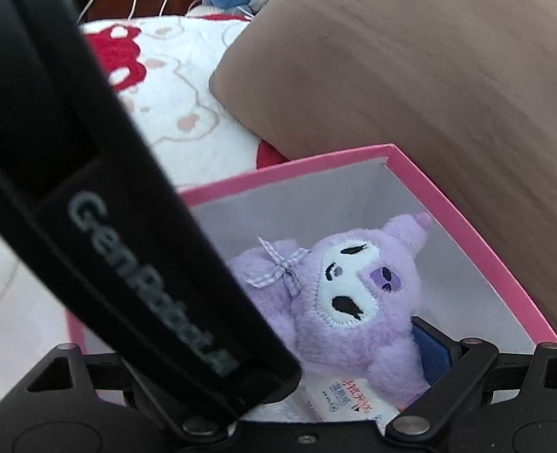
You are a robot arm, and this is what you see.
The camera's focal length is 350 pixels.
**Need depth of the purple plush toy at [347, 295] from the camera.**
The photo places the purple plush toy at [347, 295] at a depth of 129 millimeters.

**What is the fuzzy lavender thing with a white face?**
A plush toy

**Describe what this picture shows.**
A black robotic gripper is over an open box with pink edges that holds a purple plush toy and a small printed packet, with patterned white-and-red fabric and a brownish surface behind it.

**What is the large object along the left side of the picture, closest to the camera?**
A black gripper part

